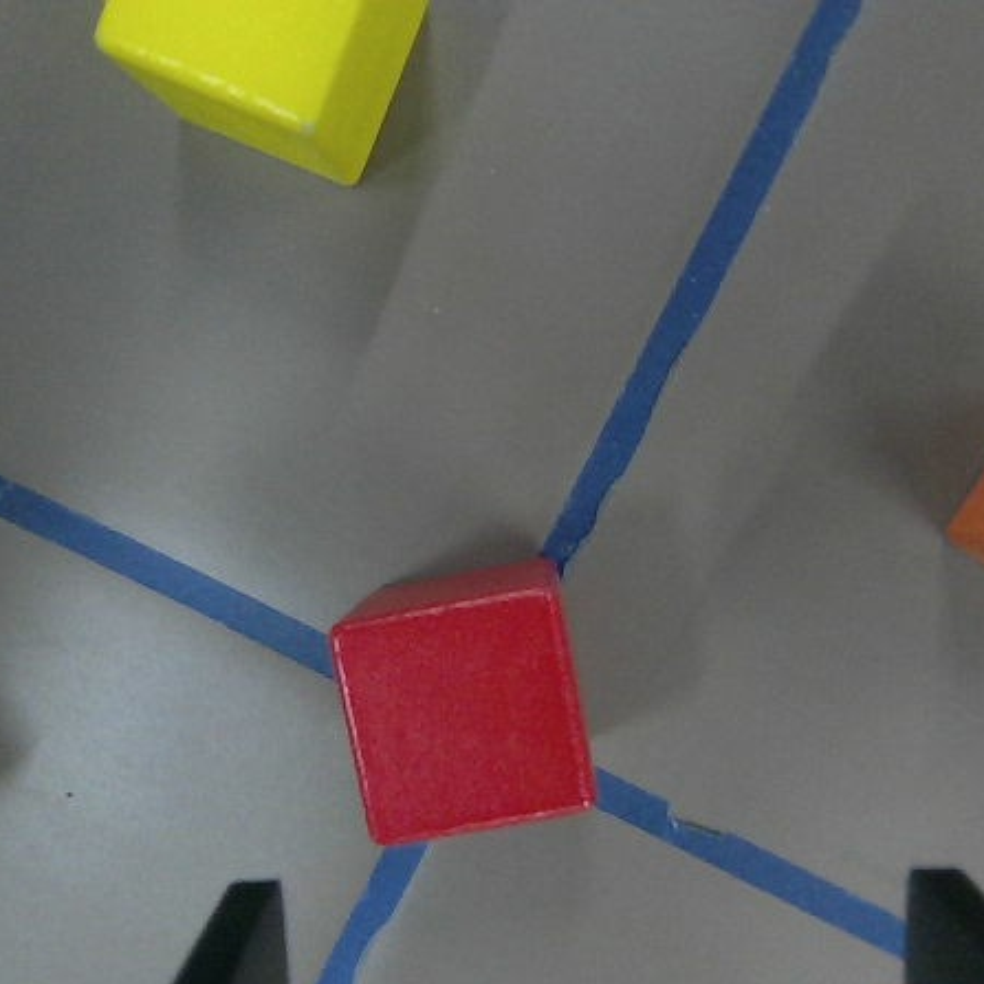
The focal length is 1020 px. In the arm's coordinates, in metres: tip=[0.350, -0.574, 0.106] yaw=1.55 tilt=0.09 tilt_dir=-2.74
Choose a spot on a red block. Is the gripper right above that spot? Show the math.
Red block: at (456, 681)
Spot straight below the gripper: (580, 797)
Error right in the picture ~ -0.026 m
Error up in the picture ~ 0.025 m
Picture right, in the arm's axes = (cos(yaw), sin(yaw)) = (cos(1.55), sin(1.55)) = (0.021, 1.000)
Picture up, in the arm's axes = (-sin(yaw), cos(yaw)) = (-1.000, 0.021)
Move = error right * picture right + error up * picture up = -0.026 * (0.021, 1.000) + 0.025 * (-1.000, 0.021) = (-0.026, -0.025) m
Target = tip + move = (0.350, -0.574) + (-0.026, -0.025) = (0.324, -0.599) m
Distance to move = sqrt((-0.026)**2 + (-0.025)**2) = 0.036 m
Lined up (within 0.02 m)? 0.036 >= 0.02, so no
